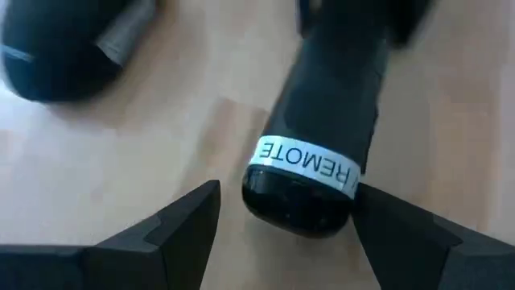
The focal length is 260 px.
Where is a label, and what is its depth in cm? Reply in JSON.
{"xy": [285, 153], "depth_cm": 9.5}
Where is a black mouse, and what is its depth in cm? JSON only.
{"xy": [70, 39], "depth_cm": 12.0}
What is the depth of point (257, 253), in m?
0.12
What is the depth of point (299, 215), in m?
0.09
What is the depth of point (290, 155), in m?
0.09
